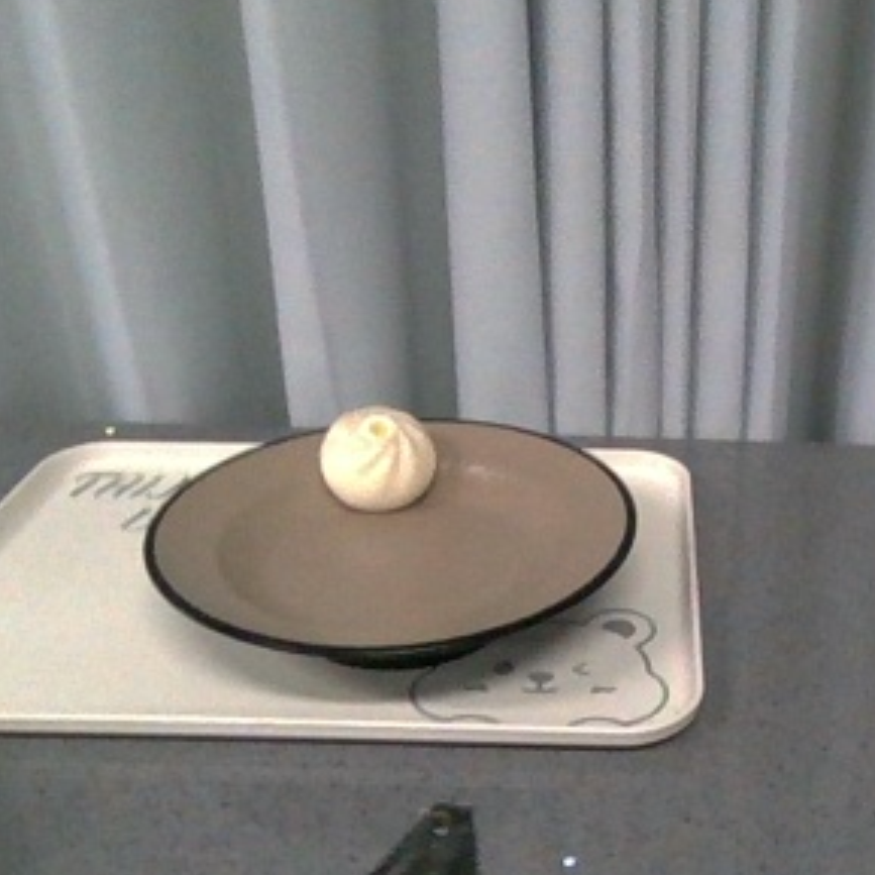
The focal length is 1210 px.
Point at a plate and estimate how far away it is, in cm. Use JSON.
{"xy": [519, 528], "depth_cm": 60.2}
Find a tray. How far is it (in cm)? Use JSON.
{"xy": [43, 631], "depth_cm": 56.3}
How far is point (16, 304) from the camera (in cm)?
76.8
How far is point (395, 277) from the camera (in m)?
0.732
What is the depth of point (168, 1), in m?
0.657
